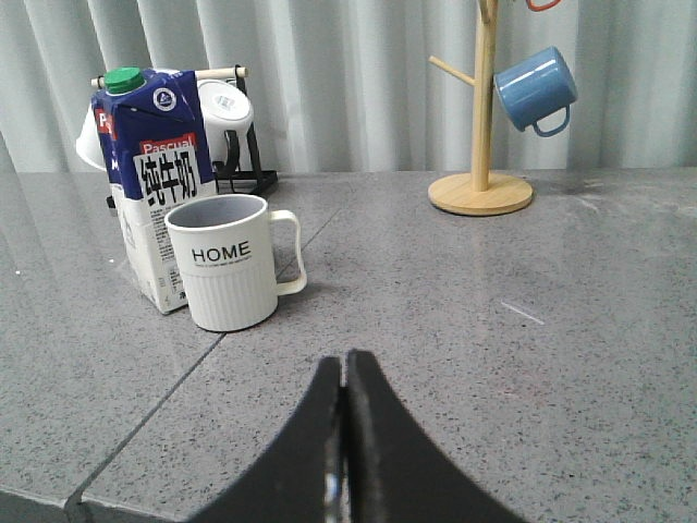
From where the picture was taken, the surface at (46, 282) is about 58.5 centimeters away.
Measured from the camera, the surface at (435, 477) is 7.0 centimeters away.
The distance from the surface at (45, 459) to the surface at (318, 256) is 30.9 centimeters.
